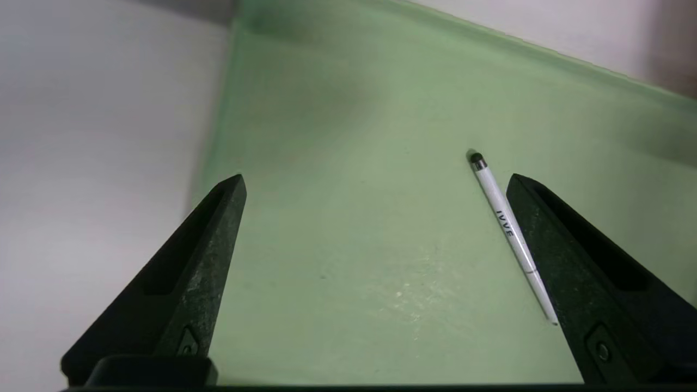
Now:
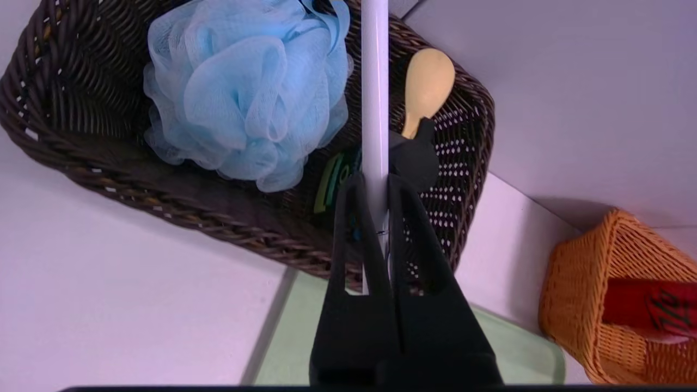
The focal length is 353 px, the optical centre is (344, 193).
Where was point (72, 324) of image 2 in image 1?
out of view
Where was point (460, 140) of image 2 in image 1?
out of view
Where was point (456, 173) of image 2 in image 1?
out of view
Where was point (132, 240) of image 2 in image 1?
out of view
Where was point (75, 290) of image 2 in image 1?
out of view
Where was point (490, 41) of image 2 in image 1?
out of view
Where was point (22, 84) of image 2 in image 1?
out of view
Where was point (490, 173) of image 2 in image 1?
out of view
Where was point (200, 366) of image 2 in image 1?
[138, 153]
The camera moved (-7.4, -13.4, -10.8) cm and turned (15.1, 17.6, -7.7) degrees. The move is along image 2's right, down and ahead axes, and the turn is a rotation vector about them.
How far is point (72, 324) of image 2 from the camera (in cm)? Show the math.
Same point in image 1: out of view, so can't triangulate
Depth ≈ 25.0 cm
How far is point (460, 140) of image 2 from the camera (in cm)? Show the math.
Same point in image 1: out of view, so can't triangulate
Depth ≈ 31.3 cm
